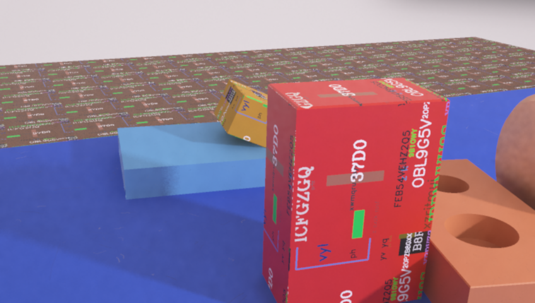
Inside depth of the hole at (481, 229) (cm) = 1.4 centimetres
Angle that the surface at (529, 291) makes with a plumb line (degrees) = 0 deg
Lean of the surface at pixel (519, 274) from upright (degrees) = 90 deg
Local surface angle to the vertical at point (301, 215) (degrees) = 0 deg
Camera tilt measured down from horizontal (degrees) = 21 deg
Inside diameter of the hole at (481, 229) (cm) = 3.5 centimetres
